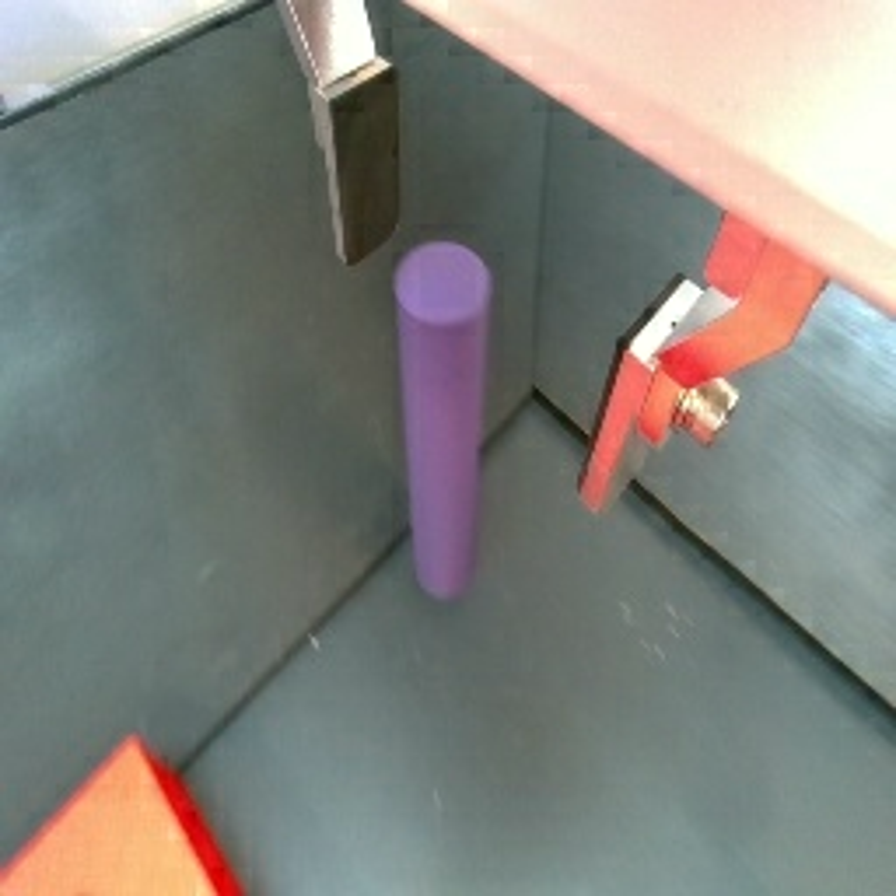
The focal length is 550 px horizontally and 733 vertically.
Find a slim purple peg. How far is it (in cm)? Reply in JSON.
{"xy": [442, 292], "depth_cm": 18.6}
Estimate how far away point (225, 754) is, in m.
0.262
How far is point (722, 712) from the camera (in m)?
0.269
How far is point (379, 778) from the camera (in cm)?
25.6
